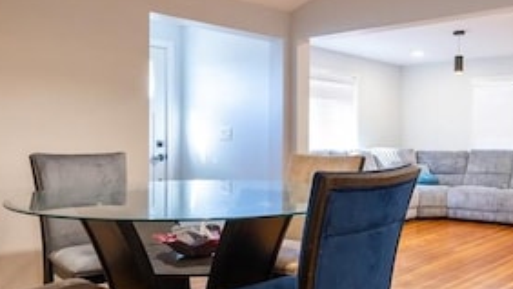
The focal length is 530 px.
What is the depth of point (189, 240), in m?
1.996
